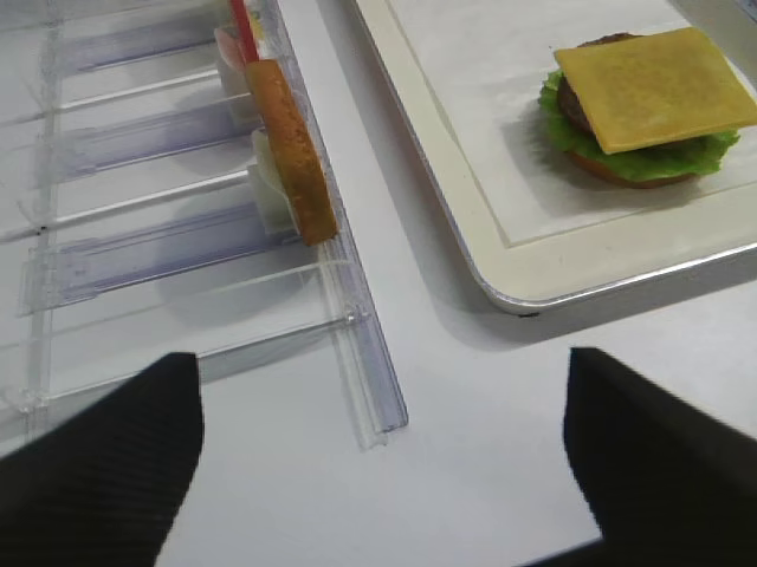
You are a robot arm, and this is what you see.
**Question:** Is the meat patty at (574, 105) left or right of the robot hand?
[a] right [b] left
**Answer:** [a] right

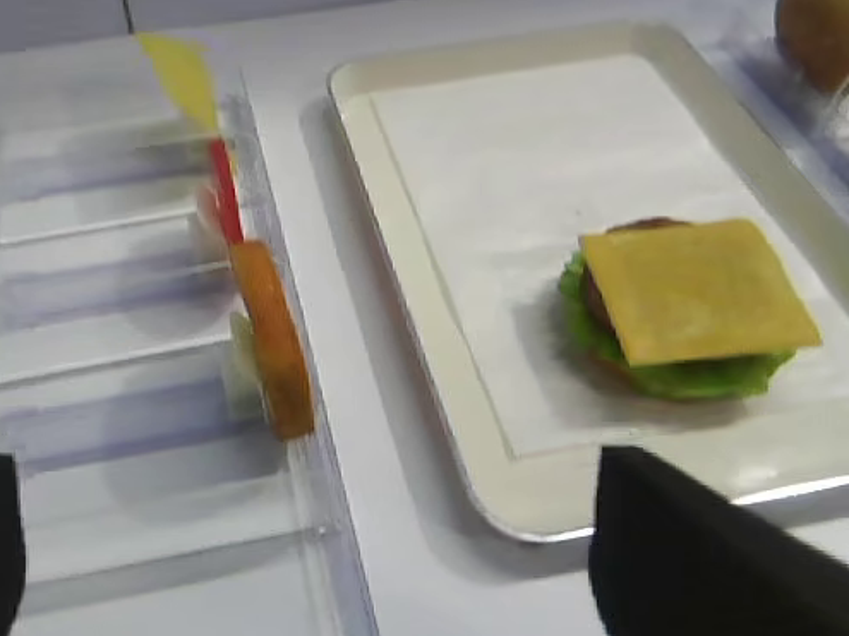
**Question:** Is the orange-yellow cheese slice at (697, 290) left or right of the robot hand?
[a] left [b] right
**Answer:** [b] right

